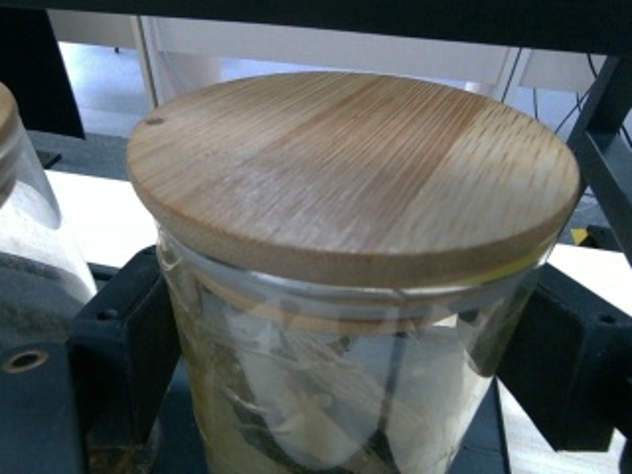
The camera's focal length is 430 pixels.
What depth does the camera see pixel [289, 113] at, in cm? 7.9
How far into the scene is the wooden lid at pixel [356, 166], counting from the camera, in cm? 6.3
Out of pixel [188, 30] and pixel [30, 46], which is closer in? pixel [30, 46]
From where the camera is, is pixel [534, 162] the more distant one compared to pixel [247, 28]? no
